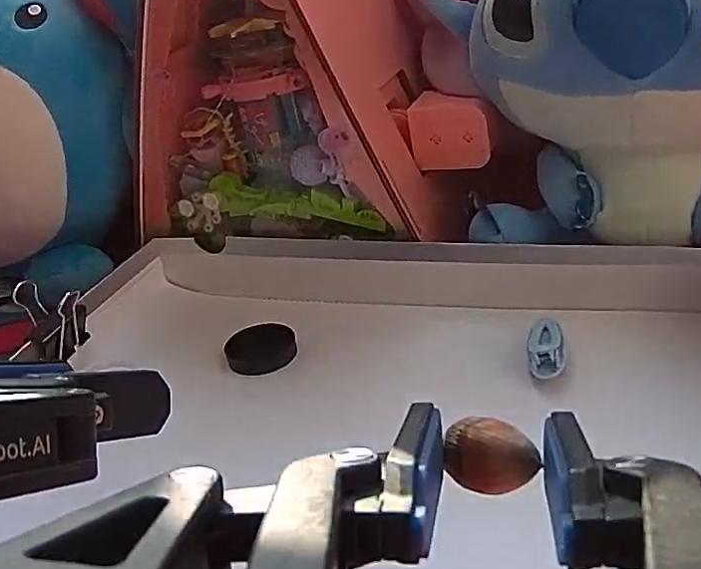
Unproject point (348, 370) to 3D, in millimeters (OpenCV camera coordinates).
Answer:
(-1, 37, 322)

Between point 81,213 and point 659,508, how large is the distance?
0.38 metres

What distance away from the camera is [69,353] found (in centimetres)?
34.4

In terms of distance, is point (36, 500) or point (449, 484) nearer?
point (449, 484)

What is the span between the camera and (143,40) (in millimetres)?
348

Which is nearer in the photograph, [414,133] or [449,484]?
[449,484]

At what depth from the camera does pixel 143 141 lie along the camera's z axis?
383 millimetres

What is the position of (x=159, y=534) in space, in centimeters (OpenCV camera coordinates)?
(-2.2, 2.8, 7.8)

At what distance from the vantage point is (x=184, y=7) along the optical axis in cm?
34.4

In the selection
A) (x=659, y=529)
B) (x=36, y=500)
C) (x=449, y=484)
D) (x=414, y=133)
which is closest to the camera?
(x=659, y=529)

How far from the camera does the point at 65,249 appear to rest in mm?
415

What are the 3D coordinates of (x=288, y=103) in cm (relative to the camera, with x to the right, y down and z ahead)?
(-3.2, -8.9, 36.2)

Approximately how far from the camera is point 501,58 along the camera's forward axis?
0.31 m

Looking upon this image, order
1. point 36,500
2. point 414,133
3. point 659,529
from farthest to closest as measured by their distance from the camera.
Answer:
point 414,133
point 36,500
point 659,529

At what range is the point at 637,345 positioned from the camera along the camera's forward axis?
0.30 meters

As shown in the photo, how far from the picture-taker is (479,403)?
288 millimetres

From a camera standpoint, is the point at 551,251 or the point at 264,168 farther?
the point at 264,168

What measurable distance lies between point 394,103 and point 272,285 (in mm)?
112

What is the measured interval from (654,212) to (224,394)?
0.20 meters

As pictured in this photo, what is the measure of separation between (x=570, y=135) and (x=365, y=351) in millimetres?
132

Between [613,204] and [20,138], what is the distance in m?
0.30

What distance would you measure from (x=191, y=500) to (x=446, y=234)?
0.960 ft

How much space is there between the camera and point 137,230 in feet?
1.36
